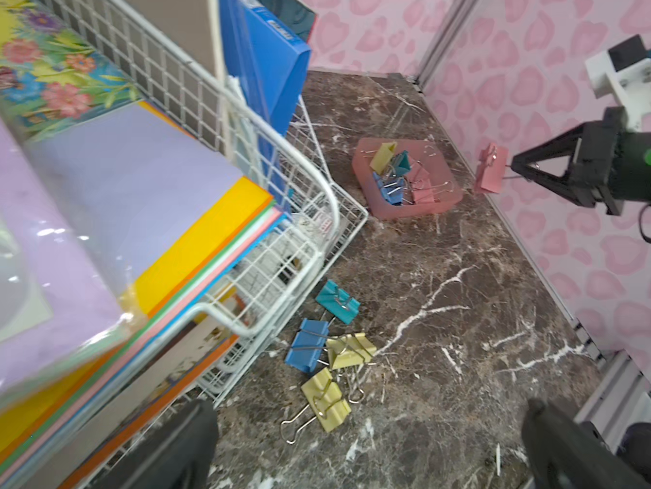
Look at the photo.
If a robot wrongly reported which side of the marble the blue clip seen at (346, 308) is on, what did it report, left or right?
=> right
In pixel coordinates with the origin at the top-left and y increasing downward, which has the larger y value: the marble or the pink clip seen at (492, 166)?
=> the marble
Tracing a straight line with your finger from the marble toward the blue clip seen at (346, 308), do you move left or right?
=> left
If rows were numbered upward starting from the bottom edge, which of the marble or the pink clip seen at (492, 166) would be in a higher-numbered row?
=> the pink clip
